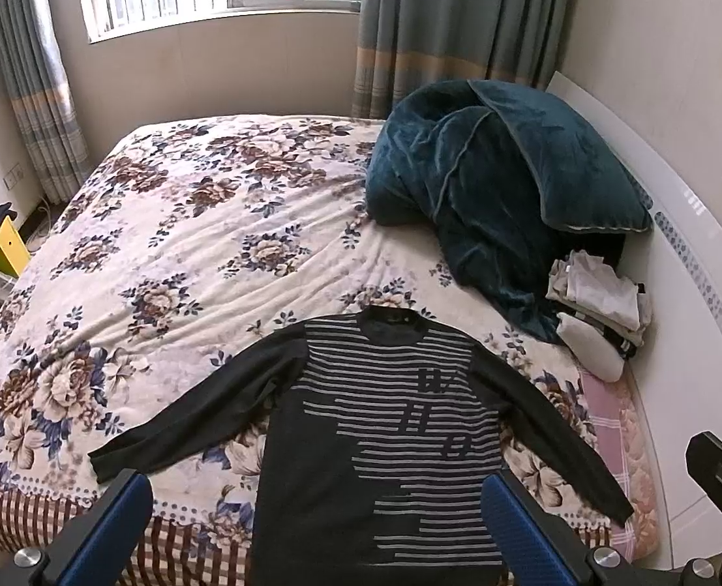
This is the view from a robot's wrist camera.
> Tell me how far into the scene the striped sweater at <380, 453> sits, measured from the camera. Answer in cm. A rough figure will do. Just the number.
79
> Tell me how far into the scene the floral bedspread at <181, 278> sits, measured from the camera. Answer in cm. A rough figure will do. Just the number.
106
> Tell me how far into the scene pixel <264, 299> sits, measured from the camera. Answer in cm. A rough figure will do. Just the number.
104
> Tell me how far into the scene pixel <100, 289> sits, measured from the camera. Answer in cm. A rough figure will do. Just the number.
99
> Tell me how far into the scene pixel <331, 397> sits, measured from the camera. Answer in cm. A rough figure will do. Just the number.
87
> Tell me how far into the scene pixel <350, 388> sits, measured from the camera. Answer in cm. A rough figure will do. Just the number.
89
